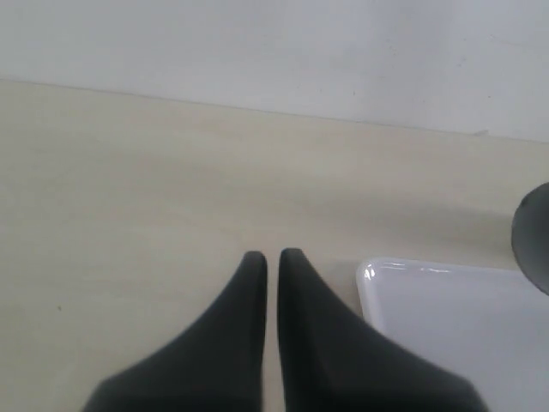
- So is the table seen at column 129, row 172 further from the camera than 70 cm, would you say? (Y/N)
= N.
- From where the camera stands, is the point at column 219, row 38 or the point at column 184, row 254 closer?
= point at column 184, row 254
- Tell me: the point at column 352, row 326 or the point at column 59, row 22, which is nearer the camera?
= point at column 352, row 326
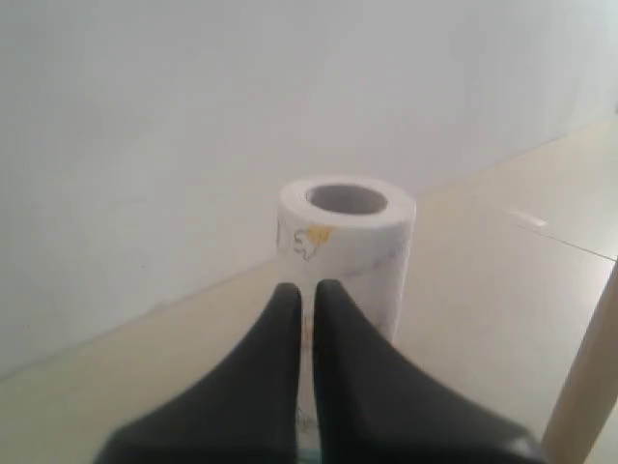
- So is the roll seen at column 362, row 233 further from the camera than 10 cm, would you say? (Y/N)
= Y.
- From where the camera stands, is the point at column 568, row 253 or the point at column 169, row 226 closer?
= point at column 169, row 226
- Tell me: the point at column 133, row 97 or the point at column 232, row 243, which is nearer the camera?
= point at column 133, row 97
